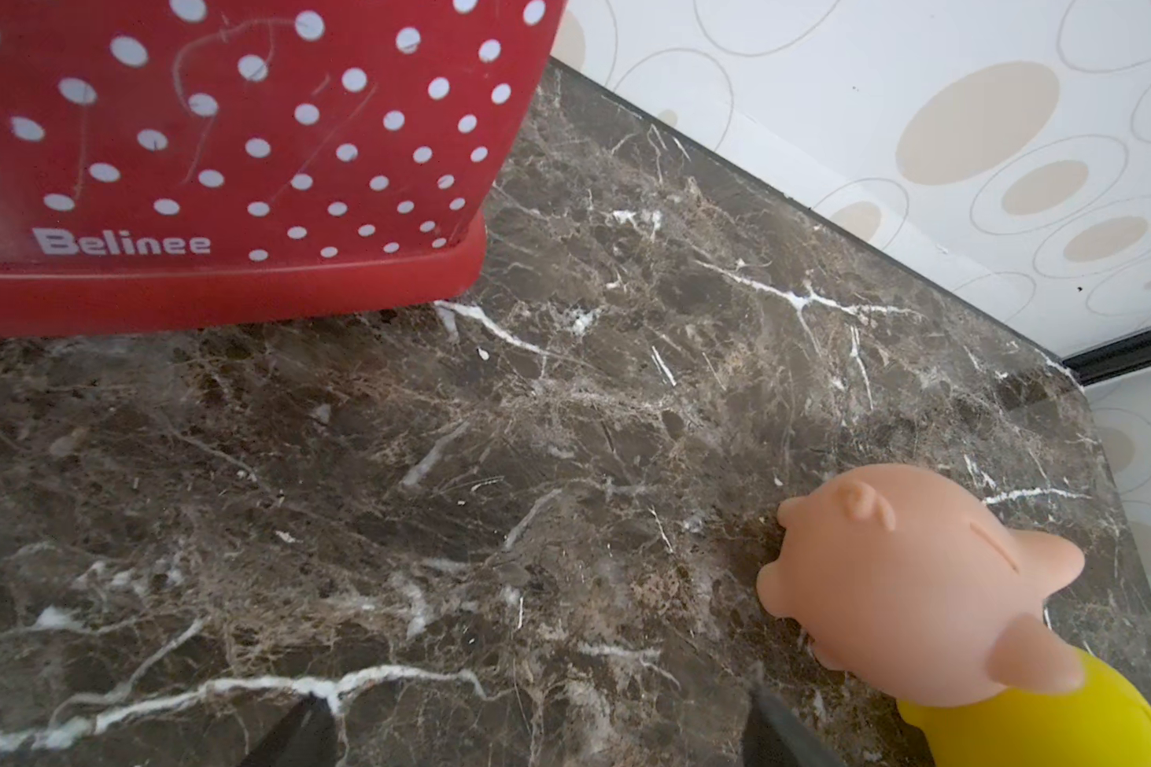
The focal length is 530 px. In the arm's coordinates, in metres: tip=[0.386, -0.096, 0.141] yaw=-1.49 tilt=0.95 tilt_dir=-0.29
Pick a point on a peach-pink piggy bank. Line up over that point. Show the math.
Peach-pink piggy bank: at (913, 588)
Where the gripper would land: (381, 693)
Offset right in the picture ~ 0.214 m
Offset up in the picture ~ 0.038 m
Picture right, in the arm's axes = (cos(yaw), sin(yaw)) = (cos(-1.49), sin(-1.49)) = (0.081, -0.997)
Picture up, in the arm's axes = (-sin(yaw), cos(yaw)) = (0.997, 0.081)
Move = offset right * picture right + offset up * picture up = 0.214 * (0.081, -0.997) + 0.038 * (0.997, 0.081) = (0.055, -0.210) m
Goal = tip + move = (0.386, -0.096) + (0.055, -0.210) = (0.441, -0.306) m
Distance to move = sqrt(0.055**2 + (-0.210)**2) = 0.217 m
Lined up to begin with (within 0.02 m)? 0.217 >= 0.02, so no
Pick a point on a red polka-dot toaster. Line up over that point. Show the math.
Red polka-dot toaster: at (95, 145)
Where the gripper would land: (381, 693)
Offset right in the picture ~ -0.102 m
Offset up in the picture ~ 0.121 m
Picture right, in the arm's axes = (cos(yaw), sin(yaw)) = (cos(-1.49), sin(-1.49)) = (0.081, -0.997)
Picture up, in the arm's axes = (-sin(yaw), cos(yaw)) = (0.997, 0.081)
Move = offset right * picture right + offset up * picture up = -0.102 * (0.081, -0.997) + 0.121 * (0.997, 0.081) = (0.112, 0.111) m
Goal = tip + move = (0.386, -0.096) + (0.112, 0.111) = (0.498, 0.015) m
Distance to move = sqrt(0.112**2 + 0.111**2) = 0.158 m
Lined up to begin with (within 0.02 m)? 0.158 >= 0.02, so no
